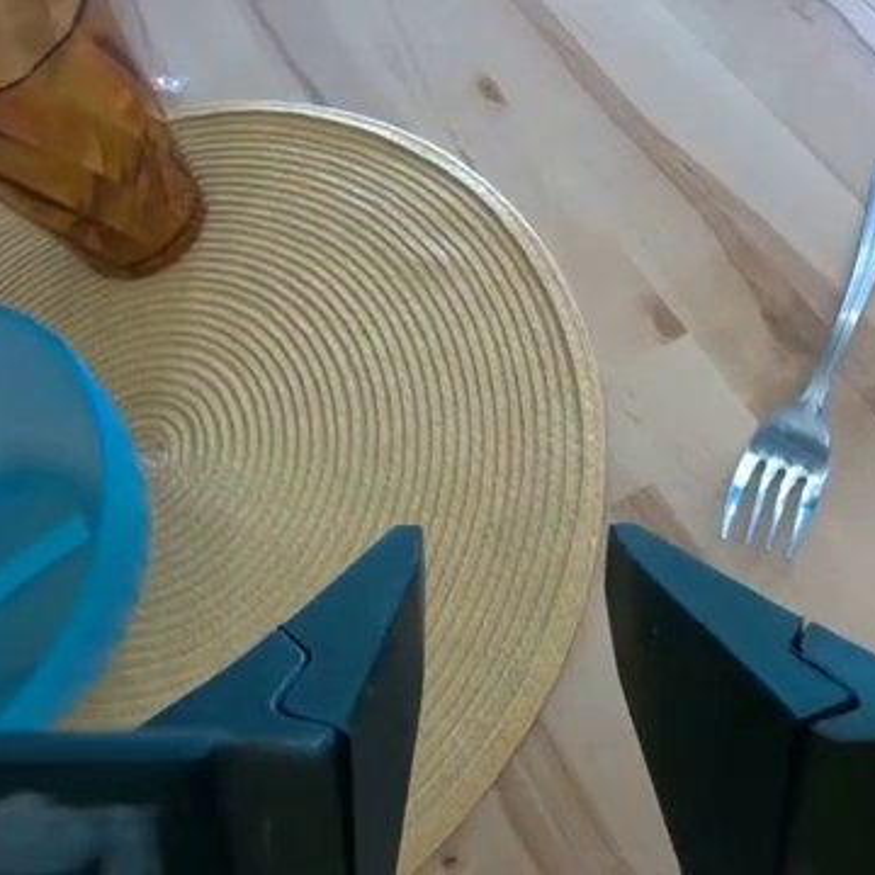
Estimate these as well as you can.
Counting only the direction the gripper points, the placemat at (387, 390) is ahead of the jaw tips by 201 millimeters.
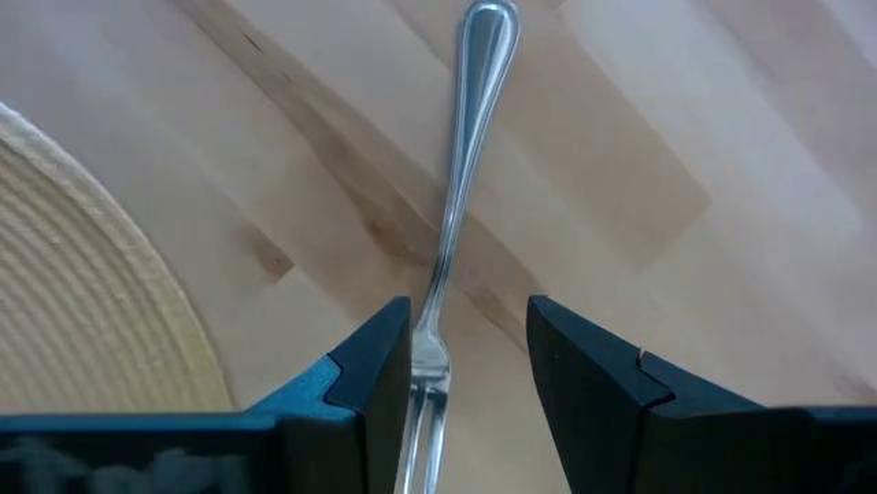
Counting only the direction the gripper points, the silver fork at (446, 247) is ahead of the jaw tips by 57 millimeters.
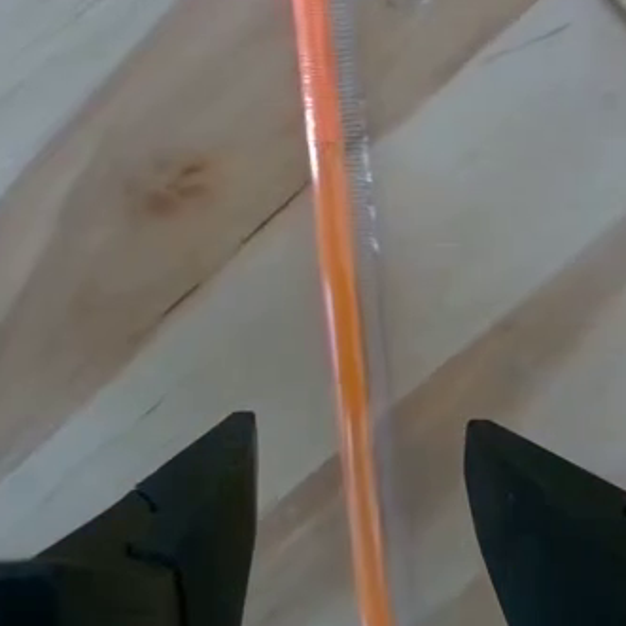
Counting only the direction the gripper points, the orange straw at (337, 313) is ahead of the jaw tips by 23 millimeters.
